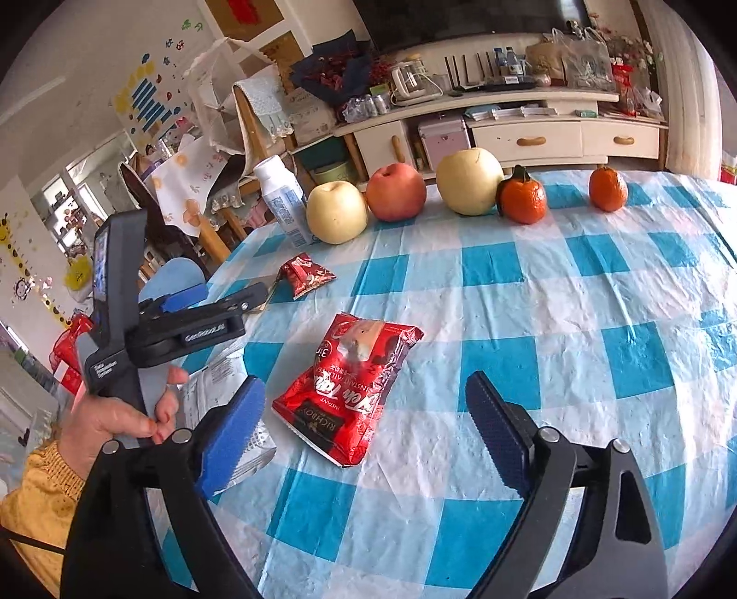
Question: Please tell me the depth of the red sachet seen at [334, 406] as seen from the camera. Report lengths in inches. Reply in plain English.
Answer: The camera is separated from the red sachet seen at [334, 406] by 7.3 inches.

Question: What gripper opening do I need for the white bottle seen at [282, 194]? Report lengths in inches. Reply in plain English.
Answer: The white bottle seen at [282, 194] has a width of 2.0 inches.

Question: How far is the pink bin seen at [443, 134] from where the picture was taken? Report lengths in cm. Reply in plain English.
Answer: In this image, the depth of the pink bin seen at [443, 134] is roughly 106.5 centimetres.

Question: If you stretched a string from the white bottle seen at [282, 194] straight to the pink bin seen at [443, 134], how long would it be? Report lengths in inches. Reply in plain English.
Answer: The distance from the white bottle seen at [282, 194] to the pink bin seen at [443, 134] is 41.3 inches.

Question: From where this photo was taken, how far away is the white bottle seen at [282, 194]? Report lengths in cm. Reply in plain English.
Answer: The z-distance from the camera to the white bottle seen at [282, 194] is 33.9 centimetres.

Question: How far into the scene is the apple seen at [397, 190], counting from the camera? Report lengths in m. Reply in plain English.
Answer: From where the picture was taken, the apple seen at [397, 190] is about 0.312 metres away.

